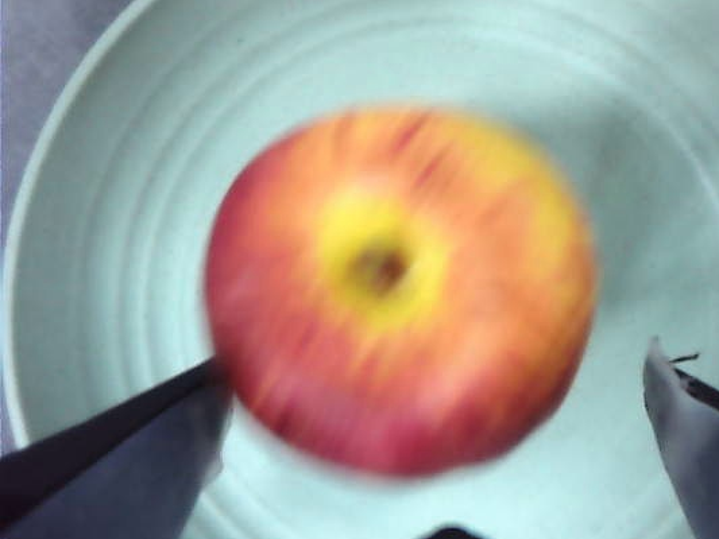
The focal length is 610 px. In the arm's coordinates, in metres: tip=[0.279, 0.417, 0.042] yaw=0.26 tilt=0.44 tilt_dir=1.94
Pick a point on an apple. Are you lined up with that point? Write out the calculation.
Apple: at (399, 278)
Spot straight below the gripper: (441, 372)
Error right in the picture: about -0.005 m
Error up in the picture: about 0.020 m
Picture right, in the arm's axes = (cos(yaw), sin(yaw)) = (cos(0.26), sin(0.26)) = (0.966, 0.257)
Picture up, in the arm's axes = (-sin(yaw), cos(yaw)) = (-0.257, 0.966)
Move = error right * picture right + error up * picture up = -0.005 * (0.966, 0.257) + 0.020 * (-0.257, 0.966) = (-0.010, 0.018) m
New position = tip + move = (0.279, 0.417) + (-0.010, 0.018) = (0.269, 0.435) m
Length of the move = sqrt((-0.010)^2 + 0.018^2) = 0.021 m
Lined up (within 0.02 m)? 0.021 >= 0.02, so no
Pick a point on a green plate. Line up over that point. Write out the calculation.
Green plate: at (708, 148)
Spot straight below the gripper: (441, 372)
Error right in the picture: about 0.062 m
Error up in the picture: about 0.053 m
Picture right, in the arm's axes = (cos(yaw), sin(yaw)) = (cos(0.26), sin(0.26)) = (0.966, 0.257)
Picture up, in the arm's axes = (-sin(yaw), cos(yaw)) = (-0.257, 0.966)
Move = error right * picture right + error up * picture up = 0.062 * (0.966, 0.257) + 0.053 * (-0.257, 0.966) = (0.046, 0.067) m
New position = tip + move = (0.279, 0.417) + (0.046, 0.067) = (0.325, 0.484) m
Length of the move = sqrt(0.046^2 + 0.067^2) = 0.081 m
Already lined up (within 0.02 m)? 0.081 >= 0.02, so no
